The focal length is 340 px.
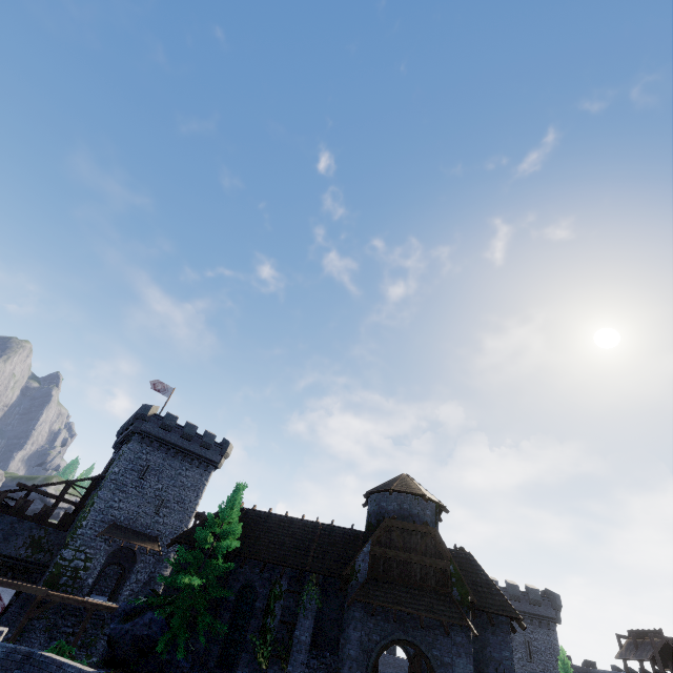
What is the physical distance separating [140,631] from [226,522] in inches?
241

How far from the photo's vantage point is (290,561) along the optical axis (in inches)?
854

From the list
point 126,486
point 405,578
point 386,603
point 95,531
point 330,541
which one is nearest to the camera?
point 386,603

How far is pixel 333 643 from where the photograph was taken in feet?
63.0

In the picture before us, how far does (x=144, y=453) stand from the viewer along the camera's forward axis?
36.8 m

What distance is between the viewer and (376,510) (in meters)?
24.7

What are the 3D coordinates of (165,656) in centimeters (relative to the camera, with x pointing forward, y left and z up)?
(1645, 836, -1566)

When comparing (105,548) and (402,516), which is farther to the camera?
(105,548)

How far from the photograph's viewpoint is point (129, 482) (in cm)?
3488

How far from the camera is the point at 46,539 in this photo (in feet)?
101

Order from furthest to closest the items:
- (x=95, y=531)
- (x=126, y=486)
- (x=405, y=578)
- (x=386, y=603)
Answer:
(x=126, y=486)
(x=95, y=531)
(x=405, y=578)
(x=386, y=603)

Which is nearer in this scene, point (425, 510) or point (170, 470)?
point (425, 510)

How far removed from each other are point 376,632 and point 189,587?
10219 millimetres

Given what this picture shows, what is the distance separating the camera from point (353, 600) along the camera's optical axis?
1741 centimetres

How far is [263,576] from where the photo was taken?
70.6 ft

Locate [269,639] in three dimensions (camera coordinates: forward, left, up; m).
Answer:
(19.27, 3.82, -17.37)

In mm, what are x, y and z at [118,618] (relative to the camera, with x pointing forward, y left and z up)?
(18000, 11672, -15103)

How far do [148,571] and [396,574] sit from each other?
27746 millimetres

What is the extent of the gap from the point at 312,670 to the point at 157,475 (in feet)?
85.3

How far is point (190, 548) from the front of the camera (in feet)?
75.0

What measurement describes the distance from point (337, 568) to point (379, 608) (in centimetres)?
424

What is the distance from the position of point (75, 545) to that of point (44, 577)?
108 inches

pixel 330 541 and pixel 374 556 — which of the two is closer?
pixel 374 556
